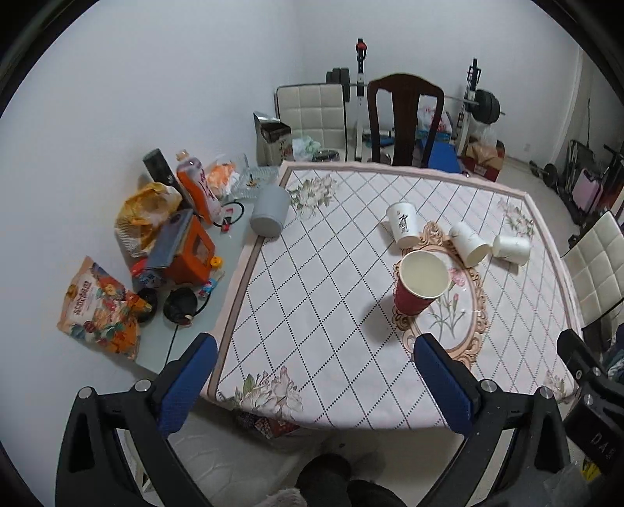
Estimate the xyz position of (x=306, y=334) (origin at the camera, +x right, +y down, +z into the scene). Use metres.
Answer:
(-0.012, 0.127, 0.425)

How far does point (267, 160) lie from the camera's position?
1.151m

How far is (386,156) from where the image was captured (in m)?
1.808

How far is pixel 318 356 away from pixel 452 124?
8.071 feet

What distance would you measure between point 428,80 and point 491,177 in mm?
1079

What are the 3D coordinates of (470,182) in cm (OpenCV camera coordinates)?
(51.1, -26.7, 62.4)

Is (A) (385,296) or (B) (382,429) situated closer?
(B) (382,429)

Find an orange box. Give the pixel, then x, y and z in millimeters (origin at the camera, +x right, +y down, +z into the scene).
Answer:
(187, 249), at (-256, -30, 438)

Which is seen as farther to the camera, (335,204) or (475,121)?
(475,121)

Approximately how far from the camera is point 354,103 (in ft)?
5.892

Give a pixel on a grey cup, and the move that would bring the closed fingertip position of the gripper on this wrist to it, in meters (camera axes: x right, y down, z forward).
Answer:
(270, 211), offset (-0.095, -0.152, 0.383)

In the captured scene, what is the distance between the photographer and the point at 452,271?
0.462m

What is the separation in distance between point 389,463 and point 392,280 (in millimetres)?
902

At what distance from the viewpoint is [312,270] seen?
0.503 meters

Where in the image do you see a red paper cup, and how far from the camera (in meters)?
(420, 282), 0.357 meters

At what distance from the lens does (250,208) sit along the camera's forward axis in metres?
0.647

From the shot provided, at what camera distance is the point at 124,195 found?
422mm

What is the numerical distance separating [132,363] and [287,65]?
1838 mm

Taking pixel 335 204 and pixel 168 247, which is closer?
pixel 168 247

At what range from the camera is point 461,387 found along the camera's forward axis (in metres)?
0.067
